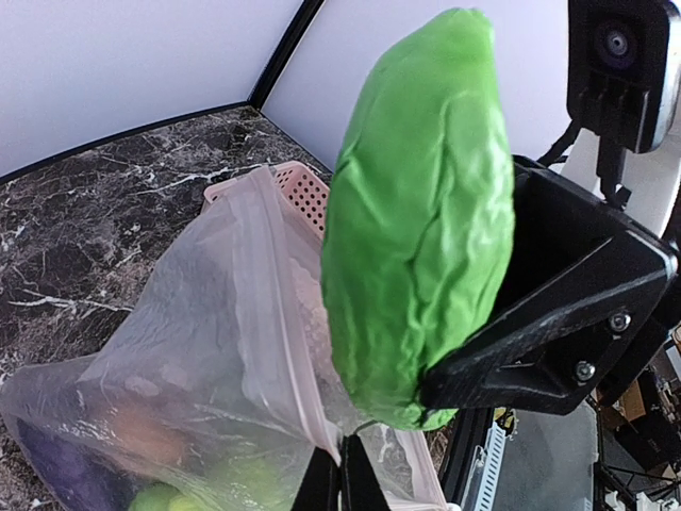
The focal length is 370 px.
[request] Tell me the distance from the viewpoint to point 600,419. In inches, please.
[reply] Approx. 31.0 in
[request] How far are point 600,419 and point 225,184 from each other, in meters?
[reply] Approx. 1.133 m
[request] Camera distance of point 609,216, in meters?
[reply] Approx. 0.092 m
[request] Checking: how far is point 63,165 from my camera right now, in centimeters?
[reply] Approx. 41.4 cm
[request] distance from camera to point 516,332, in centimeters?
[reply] Approx. 7.3 cm
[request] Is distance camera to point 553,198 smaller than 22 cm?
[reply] Yep
